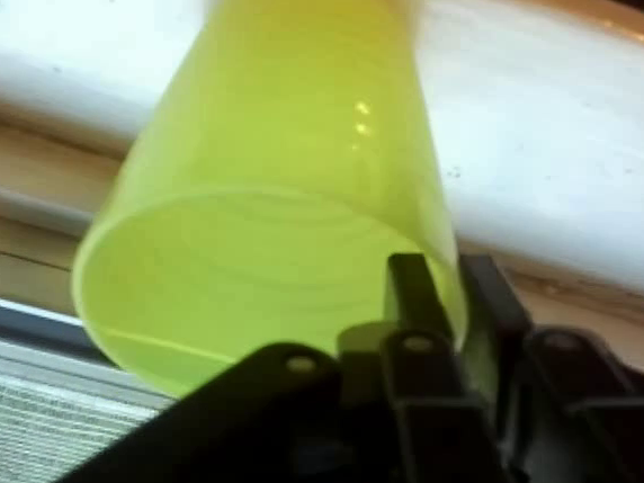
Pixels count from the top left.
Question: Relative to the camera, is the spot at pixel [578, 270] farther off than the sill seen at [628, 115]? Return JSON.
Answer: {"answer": true}

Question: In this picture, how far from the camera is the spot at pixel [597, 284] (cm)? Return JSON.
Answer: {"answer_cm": 27.7}

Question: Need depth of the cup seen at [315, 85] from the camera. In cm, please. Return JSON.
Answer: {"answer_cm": 16.5}

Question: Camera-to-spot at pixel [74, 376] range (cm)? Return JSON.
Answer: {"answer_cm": 26.4}

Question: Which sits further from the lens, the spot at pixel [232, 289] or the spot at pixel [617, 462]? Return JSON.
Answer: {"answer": "spot at pixel [232, 289]"}

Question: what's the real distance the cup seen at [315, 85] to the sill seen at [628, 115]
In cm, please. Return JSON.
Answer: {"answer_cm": 10.3}

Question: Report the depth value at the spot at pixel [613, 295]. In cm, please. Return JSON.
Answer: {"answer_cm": 28.0}

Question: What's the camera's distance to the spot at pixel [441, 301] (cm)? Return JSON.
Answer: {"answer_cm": 15.5}

